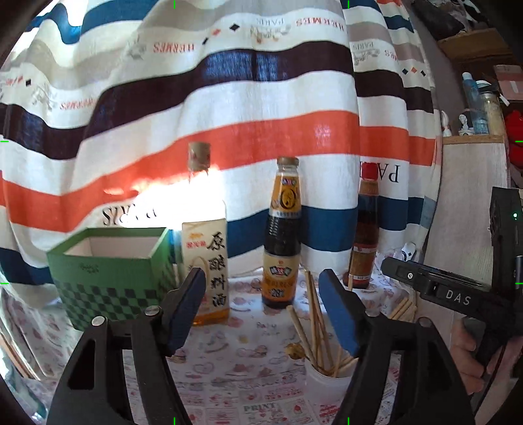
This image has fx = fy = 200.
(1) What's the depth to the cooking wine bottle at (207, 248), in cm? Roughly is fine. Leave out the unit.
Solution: 24
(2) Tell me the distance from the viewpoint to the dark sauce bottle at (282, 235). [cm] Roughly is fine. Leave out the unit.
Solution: 29
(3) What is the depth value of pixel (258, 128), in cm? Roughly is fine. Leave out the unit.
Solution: 28
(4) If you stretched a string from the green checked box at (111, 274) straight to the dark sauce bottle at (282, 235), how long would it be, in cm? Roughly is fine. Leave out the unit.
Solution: 24
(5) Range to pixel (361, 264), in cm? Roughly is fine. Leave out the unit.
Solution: 35
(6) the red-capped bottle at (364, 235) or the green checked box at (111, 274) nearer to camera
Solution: green checked box
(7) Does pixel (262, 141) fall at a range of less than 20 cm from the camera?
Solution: no
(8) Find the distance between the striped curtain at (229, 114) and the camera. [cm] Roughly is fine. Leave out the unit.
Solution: 25
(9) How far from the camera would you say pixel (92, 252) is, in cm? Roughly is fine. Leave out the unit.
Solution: 27
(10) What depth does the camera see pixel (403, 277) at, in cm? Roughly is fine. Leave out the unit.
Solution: 14
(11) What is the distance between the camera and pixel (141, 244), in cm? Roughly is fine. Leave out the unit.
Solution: 30
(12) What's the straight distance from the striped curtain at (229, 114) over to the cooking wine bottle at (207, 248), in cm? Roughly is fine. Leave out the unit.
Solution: 18
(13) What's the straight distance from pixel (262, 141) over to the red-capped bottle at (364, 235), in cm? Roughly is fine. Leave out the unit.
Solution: 25
